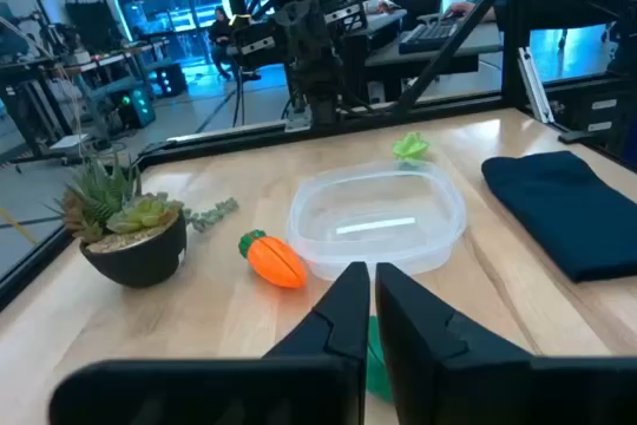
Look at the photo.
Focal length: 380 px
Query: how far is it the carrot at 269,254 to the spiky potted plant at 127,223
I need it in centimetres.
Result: 14.6
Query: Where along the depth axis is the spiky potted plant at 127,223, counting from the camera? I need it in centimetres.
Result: 37.4
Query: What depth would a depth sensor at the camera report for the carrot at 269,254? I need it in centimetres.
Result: 35.8
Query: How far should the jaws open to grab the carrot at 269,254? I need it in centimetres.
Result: 3.8
